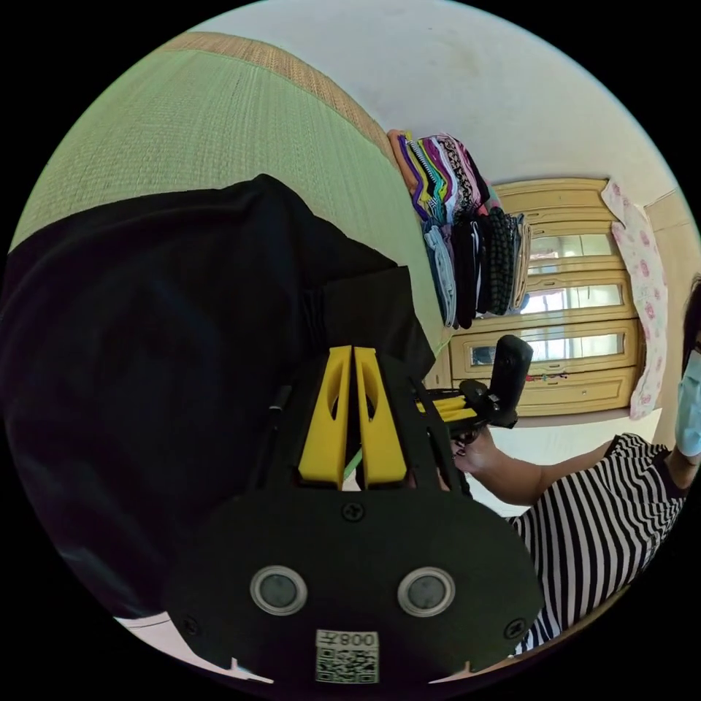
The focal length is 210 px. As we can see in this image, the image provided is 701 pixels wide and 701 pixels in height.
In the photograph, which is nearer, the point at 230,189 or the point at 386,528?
the point at 386,528

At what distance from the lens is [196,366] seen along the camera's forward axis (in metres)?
0.147

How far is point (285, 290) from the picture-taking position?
230 millimetres

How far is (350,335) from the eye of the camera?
1.009ft

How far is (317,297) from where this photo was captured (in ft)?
0.848

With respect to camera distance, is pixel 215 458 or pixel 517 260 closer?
pixel 215 458

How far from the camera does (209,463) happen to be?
0.143 m

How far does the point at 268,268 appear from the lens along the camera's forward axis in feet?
0.704

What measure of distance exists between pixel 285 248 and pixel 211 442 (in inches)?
9.01

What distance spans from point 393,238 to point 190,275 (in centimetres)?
57.5

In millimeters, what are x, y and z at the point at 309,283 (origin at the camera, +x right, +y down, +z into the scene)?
(-57, -99, 262)

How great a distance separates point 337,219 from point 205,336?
336 millimetres

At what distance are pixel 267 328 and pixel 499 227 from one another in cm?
107.2

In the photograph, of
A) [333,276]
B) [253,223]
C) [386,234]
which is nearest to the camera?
[253,223]

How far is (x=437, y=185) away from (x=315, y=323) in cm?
104.0

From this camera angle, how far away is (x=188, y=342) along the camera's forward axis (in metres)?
0.142

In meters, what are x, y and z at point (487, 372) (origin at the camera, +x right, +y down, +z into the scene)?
(1.387, 0.151, 1.847)

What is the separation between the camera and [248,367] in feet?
0.624

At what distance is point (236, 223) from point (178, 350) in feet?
0.499

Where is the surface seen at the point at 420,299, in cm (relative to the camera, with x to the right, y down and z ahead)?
(24.7, -20.8, 70.2)

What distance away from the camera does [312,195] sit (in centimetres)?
29.6

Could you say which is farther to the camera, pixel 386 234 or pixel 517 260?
pixel 517 260

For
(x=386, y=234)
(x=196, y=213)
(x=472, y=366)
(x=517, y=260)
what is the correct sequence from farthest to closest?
(x=472, y=366), (x=517, y=260), (x=386, y=234), (x=196, y=213)
